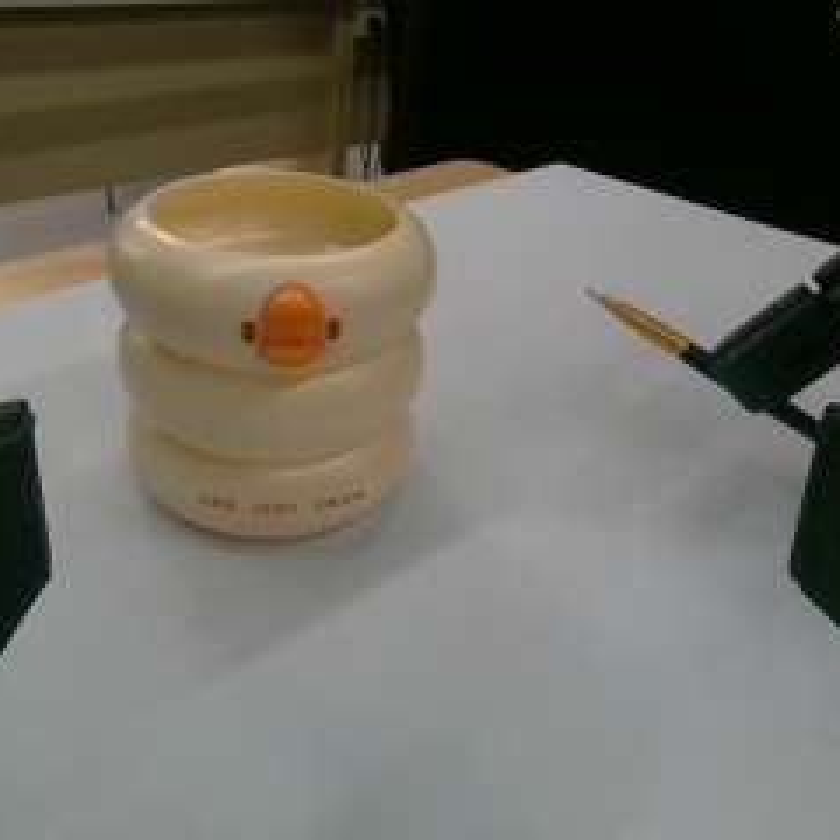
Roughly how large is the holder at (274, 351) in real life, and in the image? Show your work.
True span ≈ 12.9 cm
Edge pixels: (271, 173), (271, 537)
Span in the image = 537 - 173 = 364 px
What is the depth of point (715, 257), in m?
0.49
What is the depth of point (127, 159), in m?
1.65
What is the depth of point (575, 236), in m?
0.51
